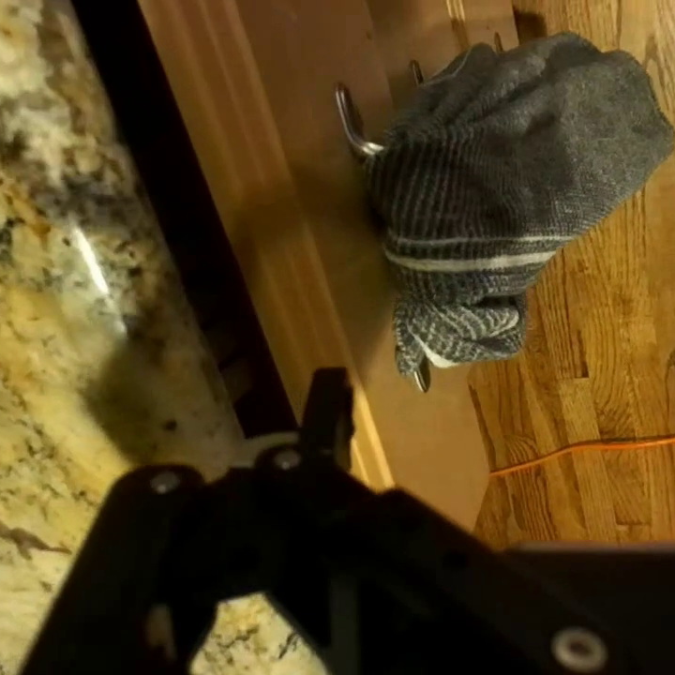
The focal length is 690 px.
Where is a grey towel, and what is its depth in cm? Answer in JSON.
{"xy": [529, 139], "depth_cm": 32.0}
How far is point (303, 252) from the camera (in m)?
0.223
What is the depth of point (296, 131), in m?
0.223
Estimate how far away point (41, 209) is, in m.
0.164
